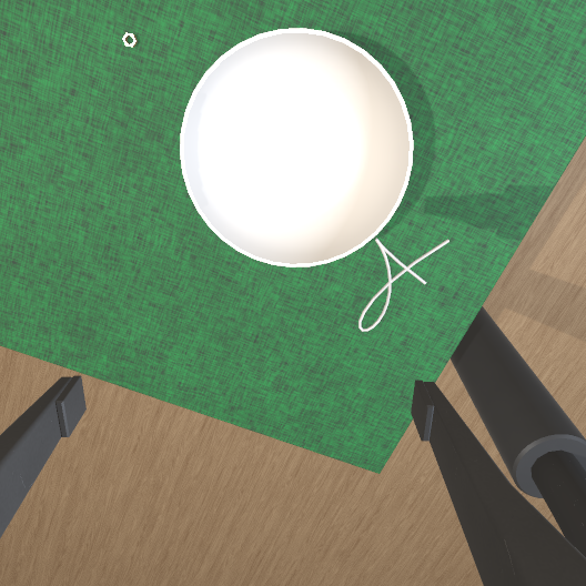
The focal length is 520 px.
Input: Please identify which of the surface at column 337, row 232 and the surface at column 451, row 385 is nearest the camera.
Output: Looking at the surface at column 337, row 232 and the surface at column 451, row 385, the camera sits closer to the surface at column 337, row 232.
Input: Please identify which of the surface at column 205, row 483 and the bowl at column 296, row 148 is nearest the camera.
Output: Looking at the surface at column 205, row 483 and the bowl at column 296, row 148, the camera sits closer to the bowl at column 296, row 148.
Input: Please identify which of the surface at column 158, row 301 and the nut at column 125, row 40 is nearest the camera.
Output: Looking at the surface at column 158, row 301 and the nut at column 125, row 40, the camera sits closer to the nut at column 125, row 40.
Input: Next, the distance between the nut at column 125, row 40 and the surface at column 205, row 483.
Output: The actual distance between the nut at column 125, row 40 and the surface at column 205, row 483 is close to 138.3 centimetres.
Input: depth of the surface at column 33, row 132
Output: The camera is separated from the surface at column 33, row 132 by 45.0 centimetres.
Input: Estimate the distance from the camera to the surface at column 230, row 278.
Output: The surface at column 230, row 278 appears at a camera distance of 50.1 centimetres.
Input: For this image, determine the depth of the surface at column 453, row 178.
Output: Looking through the camera, the surface at column 453, row 178 is about 46.0 centimetres away.
